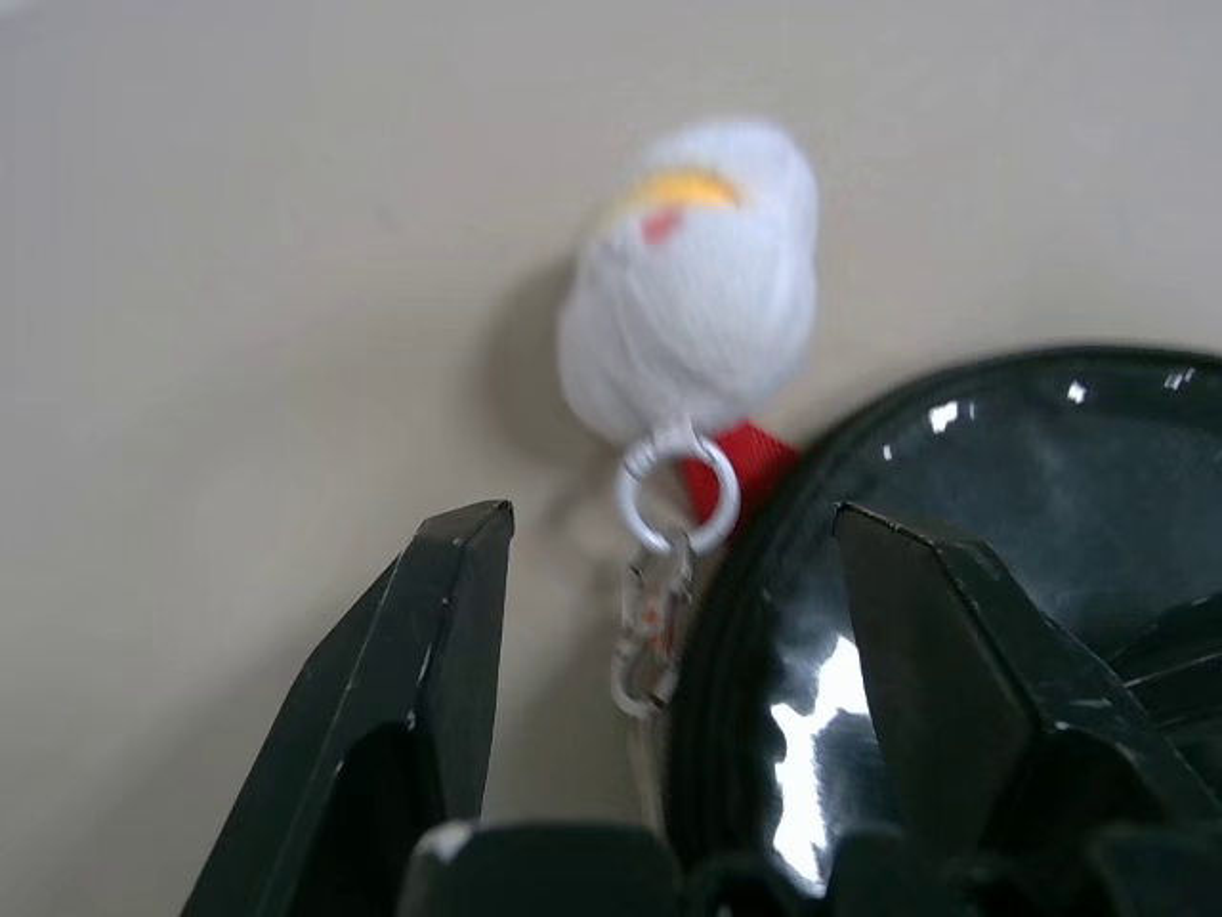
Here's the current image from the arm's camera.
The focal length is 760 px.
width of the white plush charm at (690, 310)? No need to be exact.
4 centimetres
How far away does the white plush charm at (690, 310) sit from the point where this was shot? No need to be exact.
12 centimetres
